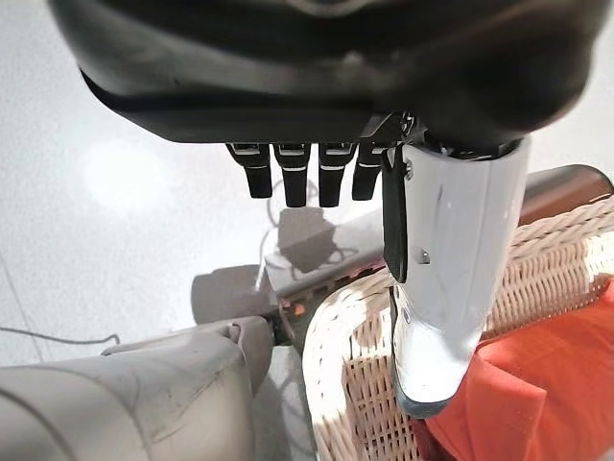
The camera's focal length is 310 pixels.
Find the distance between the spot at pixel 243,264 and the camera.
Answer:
52.4 cm
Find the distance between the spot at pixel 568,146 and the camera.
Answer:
56.5 cm
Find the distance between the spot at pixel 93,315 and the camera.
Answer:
48.7 cm
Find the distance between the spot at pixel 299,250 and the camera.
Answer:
53.7 cm
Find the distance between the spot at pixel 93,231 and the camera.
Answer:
49.7 cm
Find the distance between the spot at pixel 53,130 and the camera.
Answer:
50.0 cm
